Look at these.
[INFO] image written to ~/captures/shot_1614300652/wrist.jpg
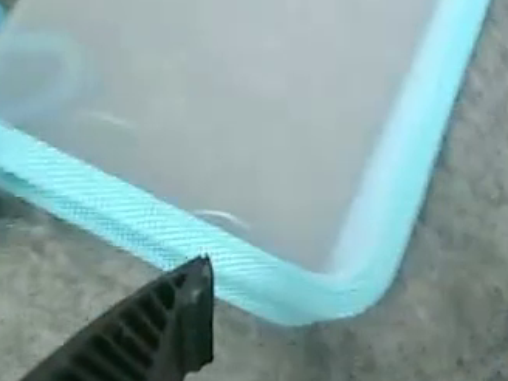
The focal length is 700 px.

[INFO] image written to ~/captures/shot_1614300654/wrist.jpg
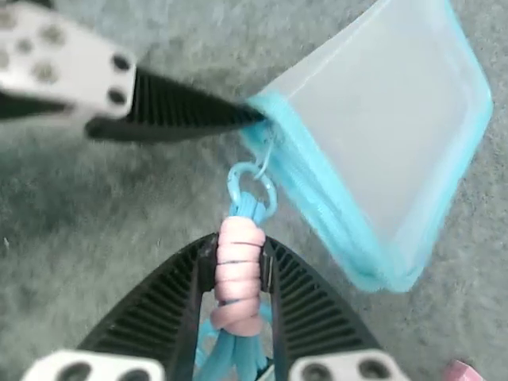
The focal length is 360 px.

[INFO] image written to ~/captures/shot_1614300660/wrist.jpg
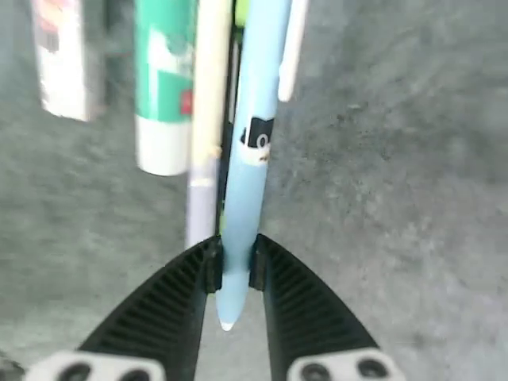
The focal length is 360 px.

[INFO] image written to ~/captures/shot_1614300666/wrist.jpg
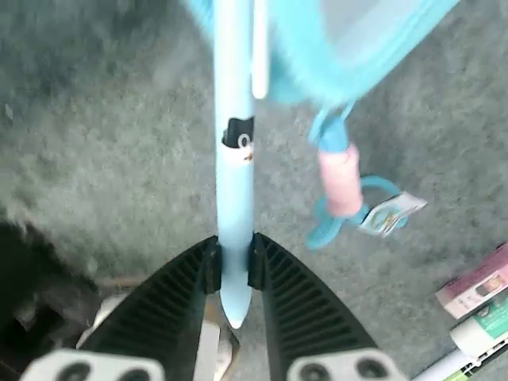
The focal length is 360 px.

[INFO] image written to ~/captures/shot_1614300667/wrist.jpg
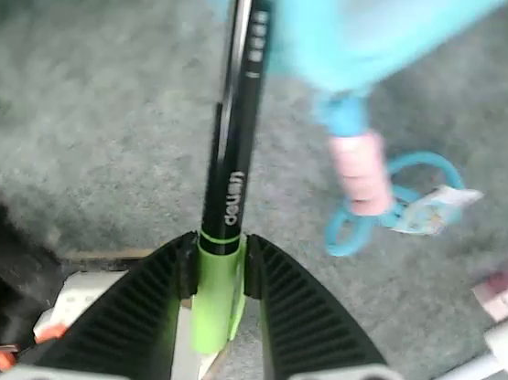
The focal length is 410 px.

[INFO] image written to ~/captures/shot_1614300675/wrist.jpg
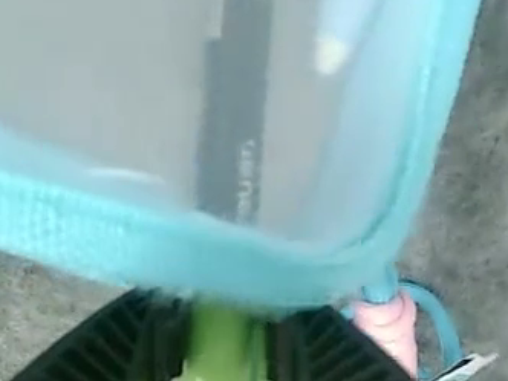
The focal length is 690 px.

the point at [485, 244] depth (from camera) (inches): 9
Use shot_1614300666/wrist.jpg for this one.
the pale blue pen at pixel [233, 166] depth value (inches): 5
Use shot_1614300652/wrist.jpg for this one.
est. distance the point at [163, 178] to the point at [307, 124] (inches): 2
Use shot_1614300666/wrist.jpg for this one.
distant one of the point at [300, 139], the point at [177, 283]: point at [300, 139]
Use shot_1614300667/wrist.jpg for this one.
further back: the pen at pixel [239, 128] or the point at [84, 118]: point at [84, 118]
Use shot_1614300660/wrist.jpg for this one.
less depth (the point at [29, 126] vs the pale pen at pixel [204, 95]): pale pen at pixel [204, 95]
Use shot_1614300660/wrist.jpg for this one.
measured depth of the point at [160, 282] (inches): 4
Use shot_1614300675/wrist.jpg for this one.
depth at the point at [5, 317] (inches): 9
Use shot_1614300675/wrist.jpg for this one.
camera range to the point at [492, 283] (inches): 9
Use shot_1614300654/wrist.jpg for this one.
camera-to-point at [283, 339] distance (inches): 3
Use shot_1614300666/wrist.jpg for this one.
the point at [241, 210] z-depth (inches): 5
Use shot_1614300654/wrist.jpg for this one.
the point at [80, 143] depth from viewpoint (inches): 9
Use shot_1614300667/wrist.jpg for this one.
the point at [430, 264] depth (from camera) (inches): 9
